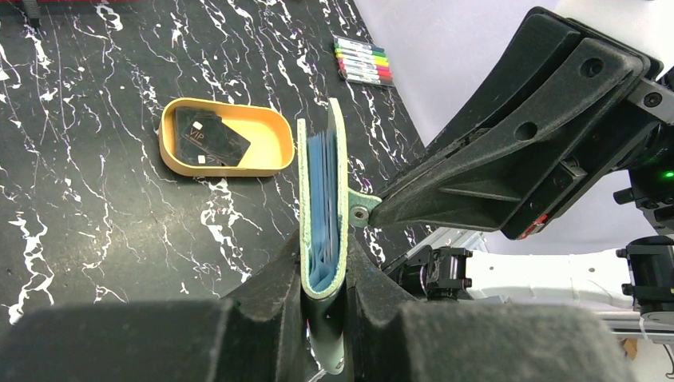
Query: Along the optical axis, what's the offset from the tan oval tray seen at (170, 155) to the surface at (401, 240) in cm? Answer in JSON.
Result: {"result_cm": 25.3}
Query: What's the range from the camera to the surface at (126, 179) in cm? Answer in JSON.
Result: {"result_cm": 43.0}
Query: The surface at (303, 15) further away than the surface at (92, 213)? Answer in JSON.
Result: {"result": true}
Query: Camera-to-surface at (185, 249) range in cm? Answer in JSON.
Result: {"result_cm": 44.8}
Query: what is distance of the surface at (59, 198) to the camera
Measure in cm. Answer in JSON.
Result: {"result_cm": 38.5}
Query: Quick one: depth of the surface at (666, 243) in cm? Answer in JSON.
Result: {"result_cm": 40.4}
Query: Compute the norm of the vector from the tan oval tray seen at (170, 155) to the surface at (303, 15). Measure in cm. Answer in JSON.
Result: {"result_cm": 44.3}
